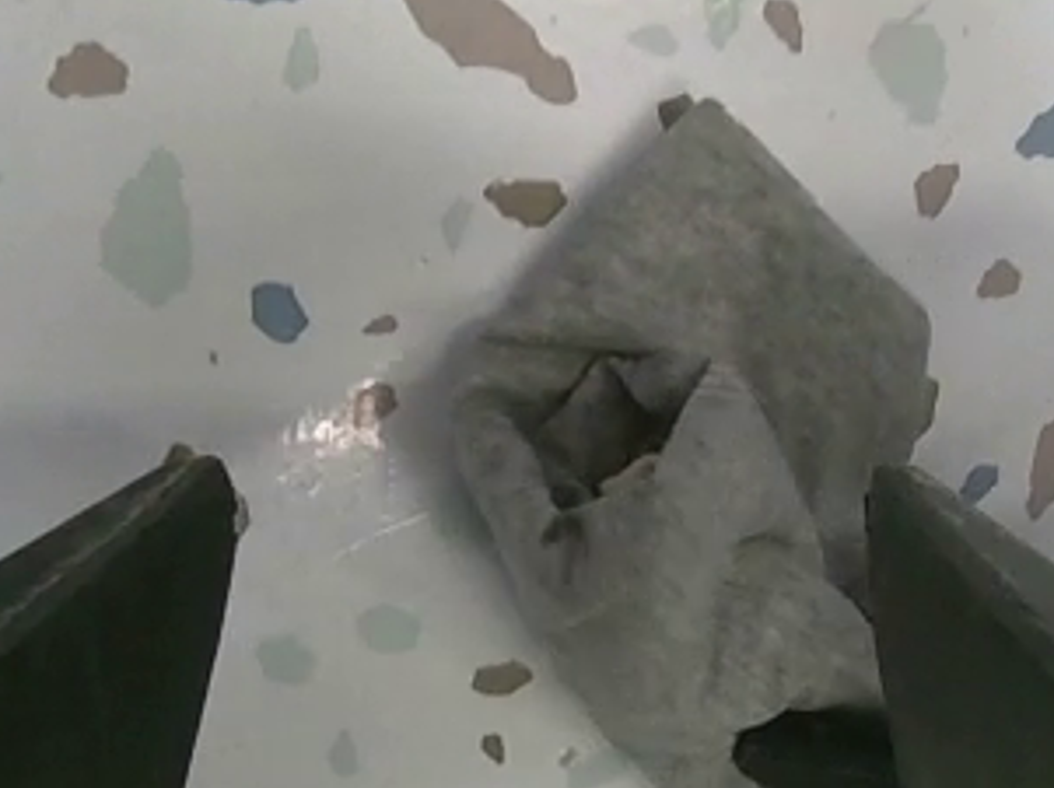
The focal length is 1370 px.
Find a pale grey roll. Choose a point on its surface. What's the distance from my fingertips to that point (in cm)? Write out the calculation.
Where the fingertips would meet: pixel (546, 499), depth ≈ 14.8 cm
Pale grey roll: pixel (681, 404), depth ≈ 20.8 cm
Ahead = object depth - fingertip depth = 20.8 - 14.8 = 6.0 cm
Right of the fingertips ≈ 1.7 cm
Down from the fingertips ≈ -0.5 cm
Distance = √(ahead² + right² + down²) = √(6.0² + 1.7² + (-0.5)²) = 6.3 cm
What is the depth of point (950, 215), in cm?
25.0
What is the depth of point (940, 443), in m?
0.258
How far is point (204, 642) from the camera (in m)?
0.139
